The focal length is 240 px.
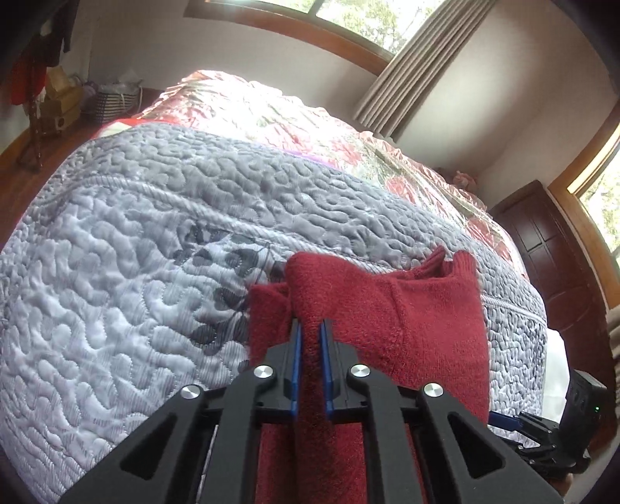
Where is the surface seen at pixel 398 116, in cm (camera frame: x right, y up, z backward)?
(58.7, 97.4, -127.7)

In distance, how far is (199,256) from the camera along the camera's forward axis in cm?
18.1

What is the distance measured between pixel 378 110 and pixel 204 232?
1551mm

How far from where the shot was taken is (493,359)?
0.267m

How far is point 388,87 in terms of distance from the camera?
1.129 metres

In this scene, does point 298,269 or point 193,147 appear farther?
point 193,147

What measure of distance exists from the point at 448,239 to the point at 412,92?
1399 millimetres

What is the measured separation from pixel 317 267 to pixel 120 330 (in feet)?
0.505

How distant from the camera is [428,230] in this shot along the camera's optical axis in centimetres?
31.0

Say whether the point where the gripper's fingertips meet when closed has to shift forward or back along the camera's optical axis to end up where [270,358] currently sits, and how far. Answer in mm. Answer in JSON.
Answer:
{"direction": "back", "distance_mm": 39}

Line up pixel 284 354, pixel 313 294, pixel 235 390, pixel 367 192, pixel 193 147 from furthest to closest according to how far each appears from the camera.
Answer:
1. pixel 367 192
2. pixel 193 147
3. pixel 313 294
4. pixel 284 354
5. pixel 235 390

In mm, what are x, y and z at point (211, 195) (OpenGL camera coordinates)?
(-94, 65, -208)

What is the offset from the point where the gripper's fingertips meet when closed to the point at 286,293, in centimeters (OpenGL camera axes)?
(-1.7, 1.3, -4.5)

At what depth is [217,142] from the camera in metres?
0.256

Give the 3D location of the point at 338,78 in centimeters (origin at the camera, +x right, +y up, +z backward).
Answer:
(18.9, 120.1, -119.2)

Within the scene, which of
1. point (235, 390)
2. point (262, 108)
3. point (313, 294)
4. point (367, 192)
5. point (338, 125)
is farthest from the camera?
point (338, 125)

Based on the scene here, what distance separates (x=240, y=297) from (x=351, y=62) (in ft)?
5.371

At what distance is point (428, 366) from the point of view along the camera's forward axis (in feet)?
0.475

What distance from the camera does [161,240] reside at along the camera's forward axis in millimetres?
173

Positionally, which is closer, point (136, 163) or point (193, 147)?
point (136, 163)

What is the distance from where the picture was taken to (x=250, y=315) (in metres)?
0.175

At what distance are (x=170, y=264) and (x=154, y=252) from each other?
0.020 metres

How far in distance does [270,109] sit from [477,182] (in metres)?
1.870

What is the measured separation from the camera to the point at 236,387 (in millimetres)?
68

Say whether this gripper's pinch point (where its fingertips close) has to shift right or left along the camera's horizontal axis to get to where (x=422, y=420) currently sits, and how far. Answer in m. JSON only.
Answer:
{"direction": "right", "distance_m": 0.037}

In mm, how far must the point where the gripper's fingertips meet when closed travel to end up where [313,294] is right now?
28

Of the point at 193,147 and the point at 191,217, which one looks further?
the point at 193,147
